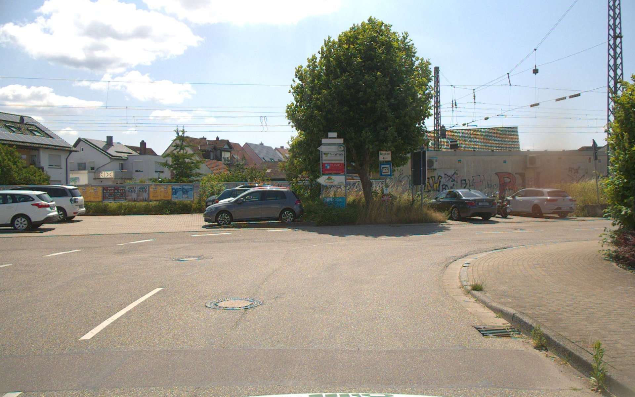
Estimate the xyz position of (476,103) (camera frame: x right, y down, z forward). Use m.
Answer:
(12.57, -7.15, 43.77)

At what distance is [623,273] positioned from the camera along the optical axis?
9144 millimetres

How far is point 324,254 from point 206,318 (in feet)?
23.4

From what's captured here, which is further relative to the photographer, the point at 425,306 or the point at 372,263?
the point at 372,263

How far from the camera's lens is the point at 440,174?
32.0m

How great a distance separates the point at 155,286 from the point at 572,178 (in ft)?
102

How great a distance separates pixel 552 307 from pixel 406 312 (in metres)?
1.79

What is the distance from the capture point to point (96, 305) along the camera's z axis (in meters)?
7.70

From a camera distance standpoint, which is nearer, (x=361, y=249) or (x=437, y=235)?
(x=361, y=249)

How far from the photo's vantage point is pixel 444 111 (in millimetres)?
47266

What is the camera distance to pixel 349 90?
23923 mm

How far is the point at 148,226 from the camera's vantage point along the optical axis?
74.2ft

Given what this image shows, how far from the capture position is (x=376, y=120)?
24294mm

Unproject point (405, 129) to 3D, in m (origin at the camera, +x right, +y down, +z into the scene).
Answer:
(3.71, -2.79, 23.85)

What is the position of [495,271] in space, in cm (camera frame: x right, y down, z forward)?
(330, 139, 1024)

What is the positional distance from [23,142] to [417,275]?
55511 mm

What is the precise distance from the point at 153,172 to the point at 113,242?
60382mm

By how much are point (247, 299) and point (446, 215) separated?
17.9 metres

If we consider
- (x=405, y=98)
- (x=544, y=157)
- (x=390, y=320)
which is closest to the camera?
(x=390, y=320)

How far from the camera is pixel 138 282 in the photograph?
31.4 feet

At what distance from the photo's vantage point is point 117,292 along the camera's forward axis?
28.4 feet

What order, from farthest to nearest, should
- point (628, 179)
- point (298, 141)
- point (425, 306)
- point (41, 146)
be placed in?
point (41, 146)
point (298, 141)
point (628, 179)
point (425, 306)
